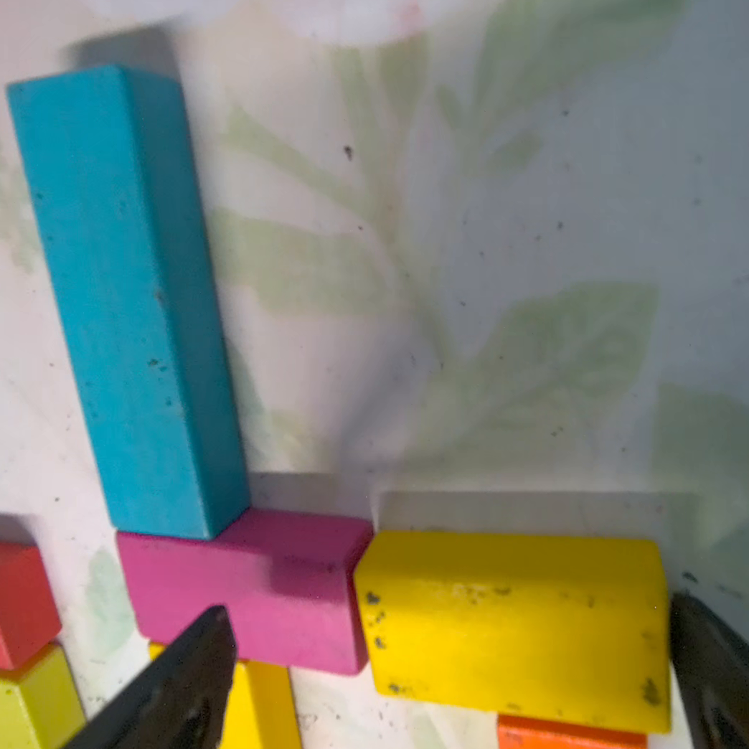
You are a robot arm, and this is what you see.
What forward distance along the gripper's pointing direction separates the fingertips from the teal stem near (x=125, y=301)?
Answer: 28 millimeters
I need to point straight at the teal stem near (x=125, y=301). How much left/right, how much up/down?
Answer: 64 millimeters to the left / 51 millimeters up
